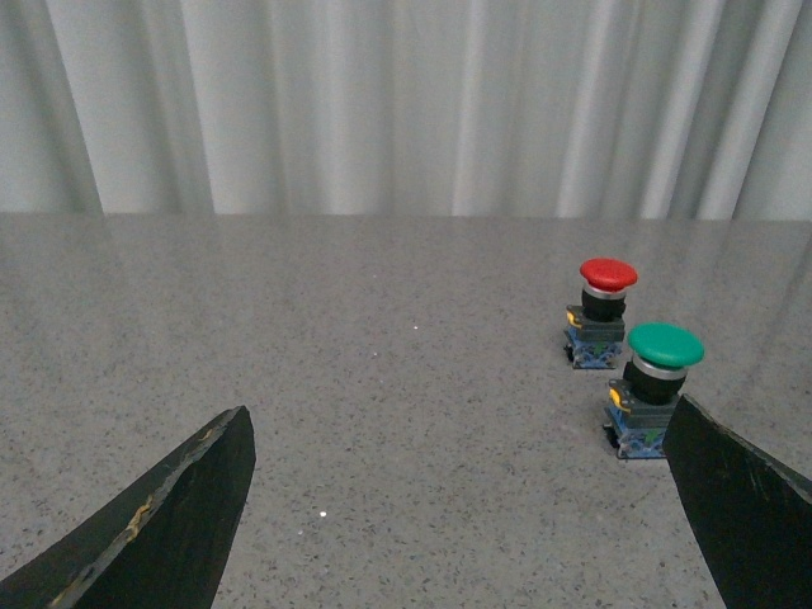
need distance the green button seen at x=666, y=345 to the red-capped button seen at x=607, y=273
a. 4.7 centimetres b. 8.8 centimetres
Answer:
b.
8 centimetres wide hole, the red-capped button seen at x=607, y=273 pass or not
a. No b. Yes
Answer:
b.
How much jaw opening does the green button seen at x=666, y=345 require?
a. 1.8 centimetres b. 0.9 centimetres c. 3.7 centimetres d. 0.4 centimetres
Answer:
c.
